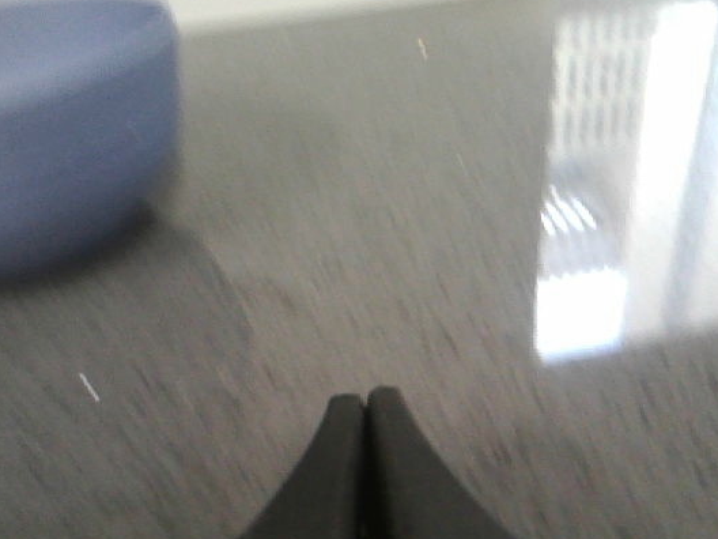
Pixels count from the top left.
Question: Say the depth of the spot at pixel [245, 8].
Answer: 0.513 meters

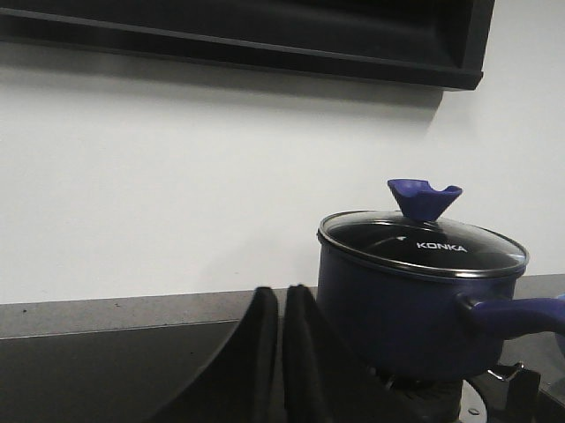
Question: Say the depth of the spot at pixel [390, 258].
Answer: 0.316 meters

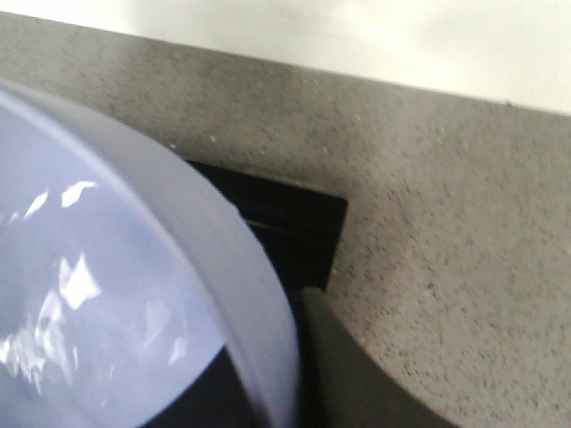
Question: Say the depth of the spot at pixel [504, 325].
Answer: 0.305 meters

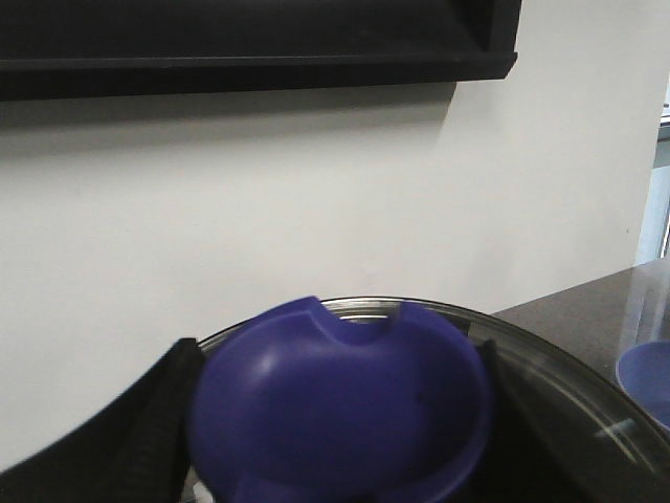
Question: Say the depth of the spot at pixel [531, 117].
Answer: 0.600 meters

